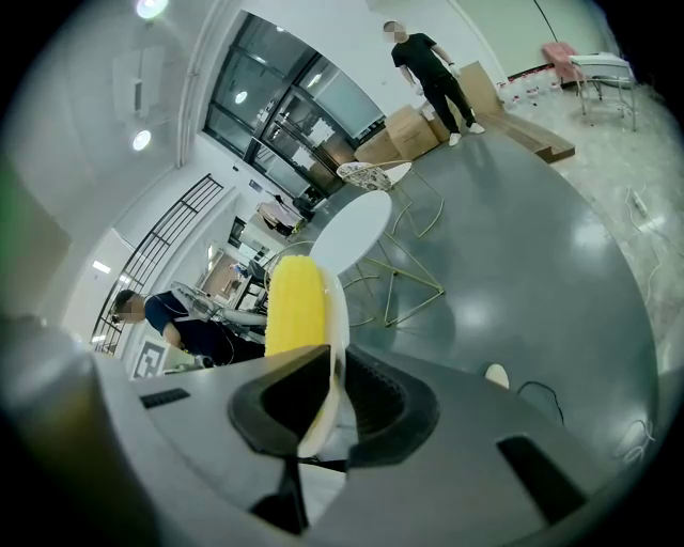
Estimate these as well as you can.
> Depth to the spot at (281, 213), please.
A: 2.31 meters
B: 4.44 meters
B: 4.44 meters
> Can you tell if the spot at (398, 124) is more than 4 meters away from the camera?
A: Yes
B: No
B: No
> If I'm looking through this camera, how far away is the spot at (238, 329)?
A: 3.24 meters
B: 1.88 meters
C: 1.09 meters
B: 1.88 meters
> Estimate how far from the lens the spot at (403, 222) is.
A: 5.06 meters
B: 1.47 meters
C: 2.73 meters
B: 1.47 meters
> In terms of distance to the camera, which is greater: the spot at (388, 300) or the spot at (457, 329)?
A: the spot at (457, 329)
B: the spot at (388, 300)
B: the spot at (388, 300)
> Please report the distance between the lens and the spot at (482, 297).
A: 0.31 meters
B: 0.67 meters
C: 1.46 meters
B: 0.67 meters
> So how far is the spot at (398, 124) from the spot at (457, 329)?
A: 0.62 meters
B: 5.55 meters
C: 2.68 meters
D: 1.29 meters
C: 2.68 meters
